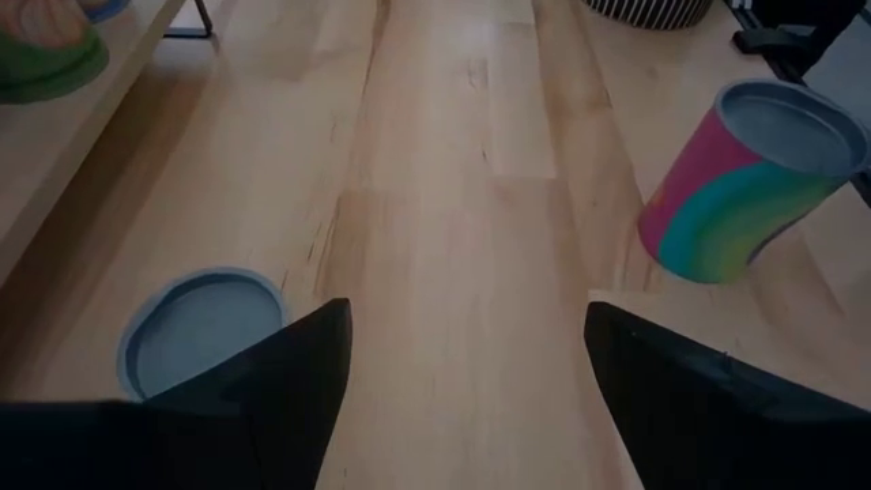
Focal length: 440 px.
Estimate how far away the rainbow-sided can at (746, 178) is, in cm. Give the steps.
True size ≈ 5.9 cm
Edge pixels: (700, 125), (787, 226)
Size in the image = √((787 − 700)² + (226 − 125)²) = 133 px
Distance from the camera = focal length × true size ÷ size in the image = 440 × 5.9 ÷ 133 = 19.5 cm
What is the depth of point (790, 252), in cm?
25.5
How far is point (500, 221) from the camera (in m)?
0.256
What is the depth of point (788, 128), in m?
0.198
